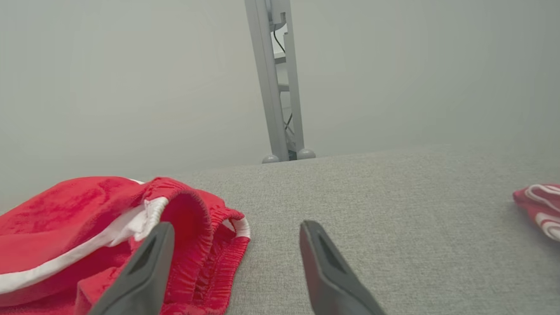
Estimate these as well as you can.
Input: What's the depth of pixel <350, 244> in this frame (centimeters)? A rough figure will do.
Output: The estimated depth of pixel <350, 244> from the camera is 23 centimeters.
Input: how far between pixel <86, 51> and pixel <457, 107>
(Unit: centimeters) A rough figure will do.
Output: The actual distance between pixel <86, 51> and pixel <457, 107> is close to 70 centimeters.
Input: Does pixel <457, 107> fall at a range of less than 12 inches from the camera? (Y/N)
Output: N.
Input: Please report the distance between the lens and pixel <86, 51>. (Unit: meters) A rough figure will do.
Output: Relative to the camera, pixel <86, 51> sits at a depth of 0.57 meters.
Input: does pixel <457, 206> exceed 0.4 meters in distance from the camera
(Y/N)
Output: N.
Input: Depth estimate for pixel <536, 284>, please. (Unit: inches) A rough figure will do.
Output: The camera is separated from pixel <536, 284> by 7 inches.
